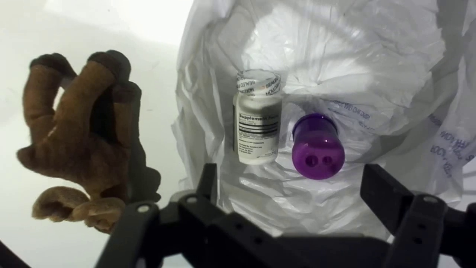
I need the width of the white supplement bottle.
~43 mm
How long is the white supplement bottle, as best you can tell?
~89 mm
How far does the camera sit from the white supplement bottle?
~235 mm
